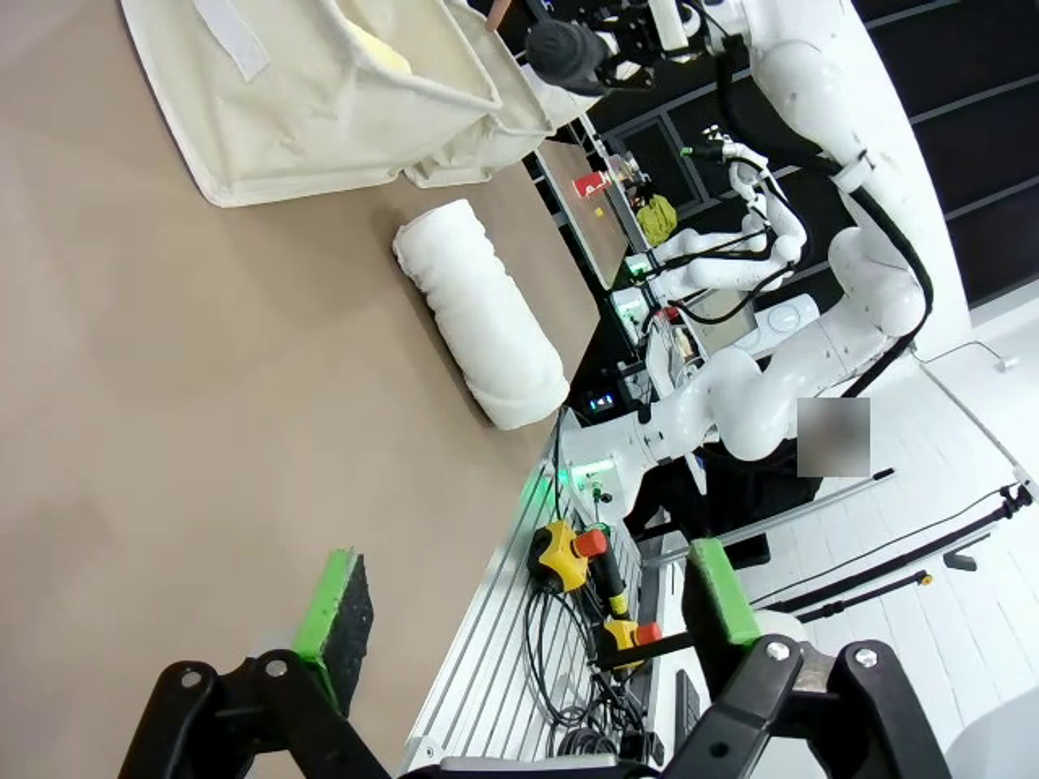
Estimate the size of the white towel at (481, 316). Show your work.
Physical size ≈ 20.8 cm
Opposite edges: (421, 214), (541, 419)
Apparent size = √((541 - 421)² + (419 - 214)²) = 238 px
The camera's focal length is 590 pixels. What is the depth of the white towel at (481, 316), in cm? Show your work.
Depth = focal length × physical size / apparent size = 590 × 20.8 / 238 = 51.6 cm
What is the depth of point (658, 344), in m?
2.49
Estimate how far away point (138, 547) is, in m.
0.21
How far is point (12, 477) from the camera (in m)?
0.17
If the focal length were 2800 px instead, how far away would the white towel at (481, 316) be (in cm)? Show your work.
Depth = focal length × physical size / apparent size = 2800 × 20.8 / 238 = 244.7 cm
